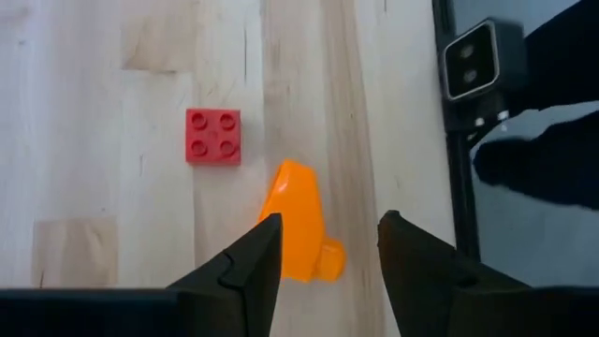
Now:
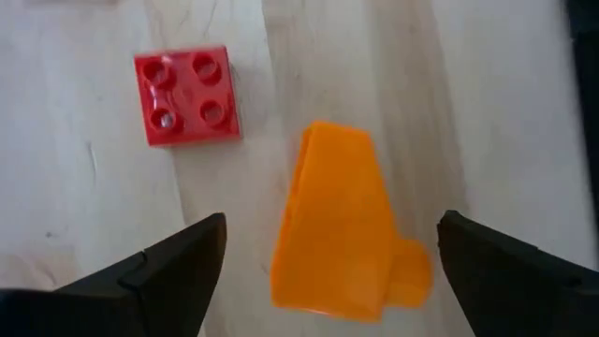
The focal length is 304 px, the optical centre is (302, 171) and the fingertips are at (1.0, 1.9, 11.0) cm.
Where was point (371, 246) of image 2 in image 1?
[309, 238]
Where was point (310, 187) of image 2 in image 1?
[281, 201]
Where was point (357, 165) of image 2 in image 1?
[306, 188]
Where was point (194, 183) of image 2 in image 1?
[204, 187]
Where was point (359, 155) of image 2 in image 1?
[308, 183]
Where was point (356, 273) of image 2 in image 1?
[299, 254]
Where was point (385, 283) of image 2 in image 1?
[315, 264]
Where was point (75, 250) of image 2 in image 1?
[117, 220]
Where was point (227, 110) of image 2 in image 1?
[235, 148]
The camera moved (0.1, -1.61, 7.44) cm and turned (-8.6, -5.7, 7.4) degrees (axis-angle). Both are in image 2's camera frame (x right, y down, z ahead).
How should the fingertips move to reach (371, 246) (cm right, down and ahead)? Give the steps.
In image 1: (309, 238)
Lens distortion: small
Without the rotation = (309, 238) rotated by (8.6, 5.7, -7.4) degrees = (345, 188)
Shift in y = 188 - 246 = -58 px
Pixels from centre = 188 - 171 = 17 px
Depth = (focal length * move down - pixels from centre * move ahead) / shift = (304 * (-1.61) - 17 * 7.44) / (-58) = (-489.44 - 126.48) / (-58) = -615.92 / (-58) = 10.6 cm
Right of the camera = (x - centre x) * depth / focal length = (371 - 302) * 10.6 / 304 = 2.4 cm
Down from the camera = (y - centre y) * depth / focal length = (246 - 171) * 10.6 / 304 = 2.6 cm
Offset = (right, down, depth) - fingertips = (2.4, 2.6, 10.6) - (1.0, 1.9, 11.0) = (1.4, 0.7, -0.4) cm
Between the fingers? yes
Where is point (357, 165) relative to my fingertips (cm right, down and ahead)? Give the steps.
In image 1: (306, 188)
Lens distortion: small
Without the rotation = (306, 188) rotated by (8.6, 5.7, -7.4) degrees = (336, 140)
Shift in y = 140 - 165 = -25 px
Pixels from centre = 140 - 171 = -31 px
Depth = (focal length * move down - pixels from centre * move ahead) / shift = (304 * (-1.61) - (-31) * 7.44) / (-25) = (-489.44 - (-230.64)) / (-25) = -258.8 / (-25) = 10.4 cm
Right of the camera = (x - centre x) * depth / focal length = (357 - 302) * 10.4 / 304 = 1.9 cm
Down from the camera = (y - centre y) * depth / focal length = (165 - 171) * 10.4 / 304 = -0.2 cm
Offset = (right, down, depth) - fingertips = (1.9, -0.2, 10.4) - (1.0, 1.9, 11.0) = (0.9, -2.1, -0.6) cm
Between the fingers? no
